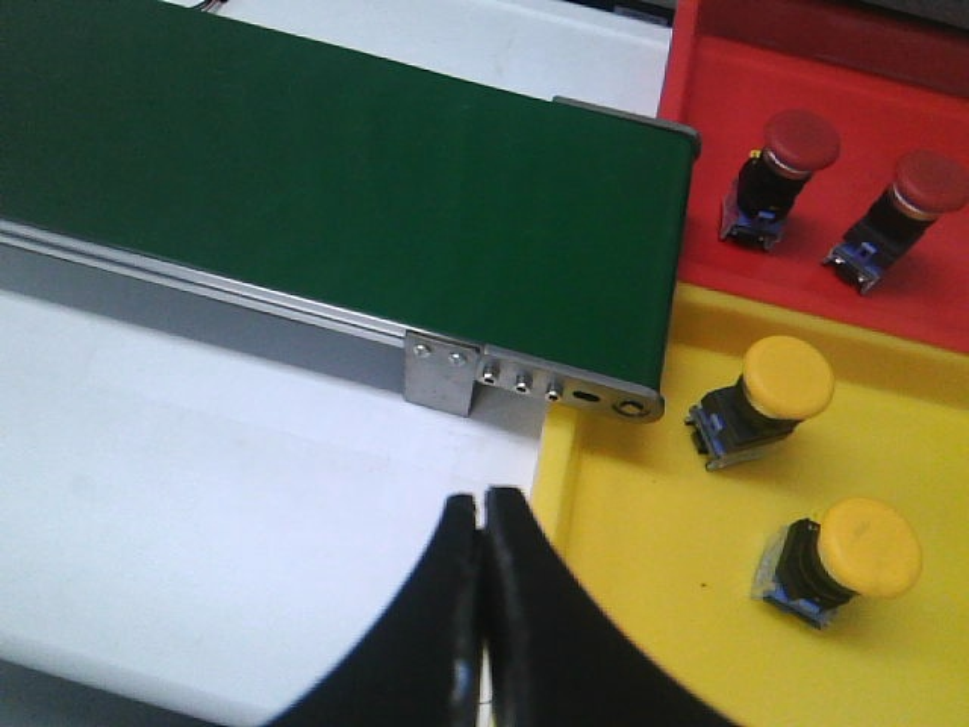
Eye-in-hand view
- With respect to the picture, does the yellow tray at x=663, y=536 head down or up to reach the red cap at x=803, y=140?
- Up.
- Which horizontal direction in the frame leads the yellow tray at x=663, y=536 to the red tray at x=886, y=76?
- Right.
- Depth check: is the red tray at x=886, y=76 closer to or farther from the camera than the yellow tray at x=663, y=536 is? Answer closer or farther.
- Farther.
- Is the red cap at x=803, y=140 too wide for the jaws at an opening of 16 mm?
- Yes.
